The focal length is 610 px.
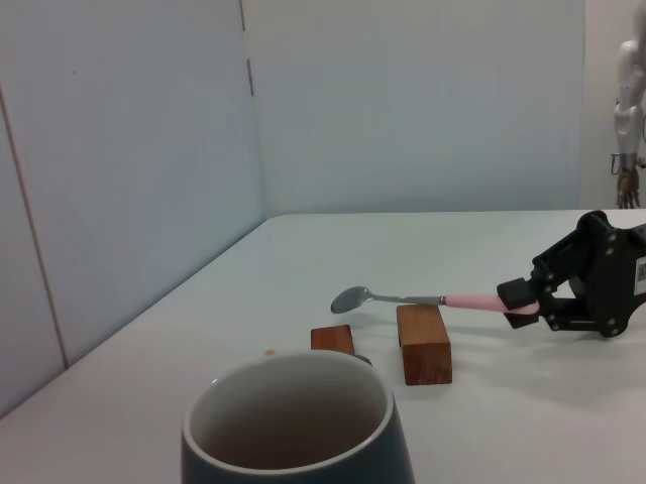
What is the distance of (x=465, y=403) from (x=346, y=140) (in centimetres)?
46.2

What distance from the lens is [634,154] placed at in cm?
203.5

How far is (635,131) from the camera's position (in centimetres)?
201.4

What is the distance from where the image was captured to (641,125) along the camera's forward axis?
6.608 feet

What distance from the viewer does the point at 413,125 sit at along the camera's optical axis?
743 mm

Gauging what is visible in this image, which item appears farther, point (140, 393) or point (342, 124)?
point (342, 124)

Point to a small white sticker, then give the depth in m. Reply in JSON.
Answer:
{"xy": [641, 273], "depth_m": 0.390}

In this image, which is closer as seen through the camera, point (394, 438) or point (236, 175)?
point (394, 438)

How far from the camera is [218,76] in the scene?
687mm

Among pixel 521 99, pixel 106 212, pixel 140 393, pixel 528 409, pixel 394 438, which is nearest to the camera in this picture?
pixel 394 438

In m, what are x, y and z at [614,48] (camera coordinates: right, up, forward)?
(0.947, 0.624, 1.975)

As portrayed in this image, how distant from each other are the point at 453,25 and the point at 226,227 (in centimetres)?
34.3

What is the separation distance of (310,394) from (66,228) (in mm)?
290

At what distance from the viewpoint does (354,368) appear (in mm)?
248

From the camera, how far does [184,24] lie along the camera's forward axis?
2.030 ft

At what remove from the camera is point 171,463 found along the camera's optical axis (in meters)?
0.34

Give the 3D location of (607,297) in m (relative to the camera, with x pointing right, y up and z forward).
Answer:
(0.185, -0.034, 0.395)

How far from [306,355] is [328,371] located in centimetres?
1.1
